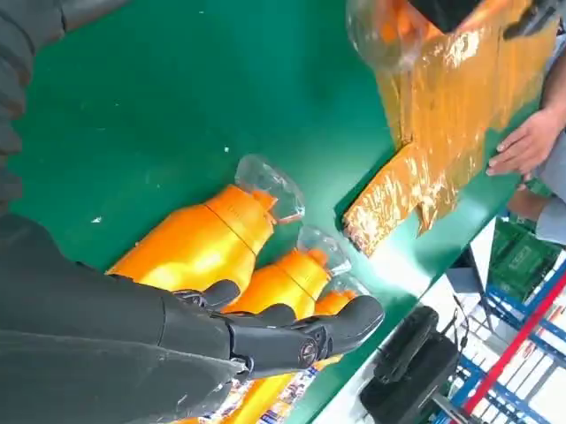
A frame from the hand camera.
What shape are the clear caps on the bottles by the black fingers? They are rounded, flaring out like small cups or domes.
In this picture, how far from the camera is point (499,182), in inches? 29.4 inches.
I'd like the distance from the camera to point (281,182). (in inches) 10.9 inches.
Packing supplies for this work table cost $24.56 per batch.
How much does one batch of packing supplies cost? $24.56
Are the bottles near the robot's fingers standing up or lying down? Lying down
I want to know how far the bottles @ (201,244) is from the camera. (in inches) 9.7 inches.
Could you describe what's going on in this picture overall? A black robotic hand reaches over several orange bottles with clear caps lying on a green surface. Shiny amber-coloured tape or film is spread nearby, with another clear-capped orange item at the top. A person's hand and arm show at the right edge, near some blue and red framework in the background.
